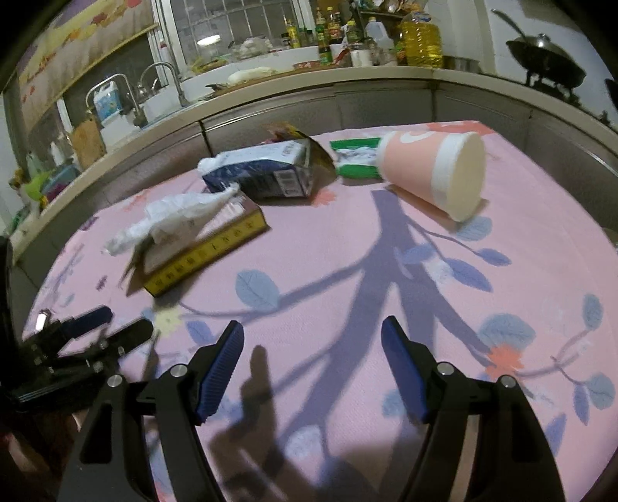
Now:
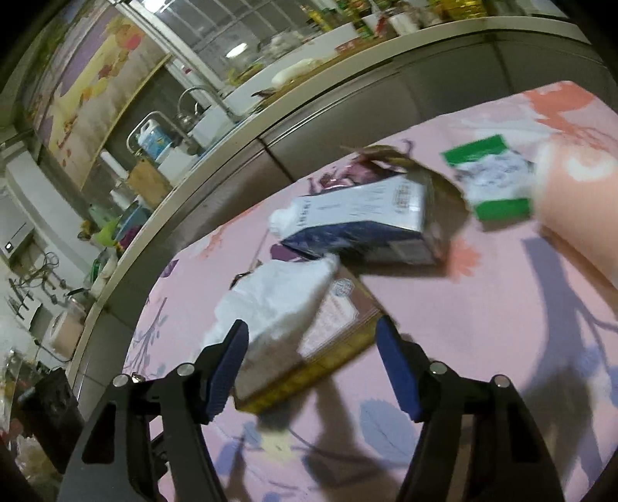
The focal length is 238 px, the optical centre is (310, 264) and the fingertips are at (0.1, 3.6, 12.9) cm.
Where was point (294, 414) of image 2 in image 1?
[186, 290]
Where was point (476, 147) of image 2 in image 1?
[358, 142]
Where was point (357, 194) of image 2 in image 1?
[261, 147]
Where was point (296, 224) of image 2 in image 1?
[217, 165]
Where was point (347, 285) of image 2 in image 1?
[241, 198]
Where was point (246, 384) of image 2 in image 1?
[153, 260]
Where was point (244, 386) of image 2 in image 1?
[151, 262]
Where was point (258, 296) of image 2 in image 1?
[177, 203]
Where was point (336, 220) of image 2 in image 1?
[244, 160]
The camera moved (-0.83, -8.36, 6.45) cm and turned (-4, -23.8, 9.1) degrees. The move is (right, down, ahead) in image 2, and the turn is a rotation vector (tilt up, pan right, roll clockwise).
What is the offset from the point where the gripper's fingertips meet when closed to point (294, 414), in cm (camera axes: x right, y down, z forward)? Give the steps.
In image 1: (186, 290)
Lens distortion: too large to triangulate
Depth by eye ≈ 13.9 cm
Right of the camera ≈ -1.0 cm
Down from the camera ≈ 10.2 cm
From the fingertips = (right, down, depth) - fingertips = (-1.0, 10.2, 13.9) - (0.1, 3.6, 12.9) = (-1.1, 6.6, 1.0) cm
Between the fingers? no
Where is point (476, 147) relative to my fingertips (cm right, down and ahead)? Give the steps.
In image 1: (358, 142)
Lens distortion: too large to triangulate
Depth by eye ≈ 14.1 cm
Right of the camera ≈ 13.6 cm
Down from the camera ≈ -9.5 cm
From the fingertips = (right, down, depth) - fingertips = (13.6, -9.5, 14.1) - (0.1, 3.6, 12.9) = (13.5, -13.1, 1.2) cm
Between the fingers? no
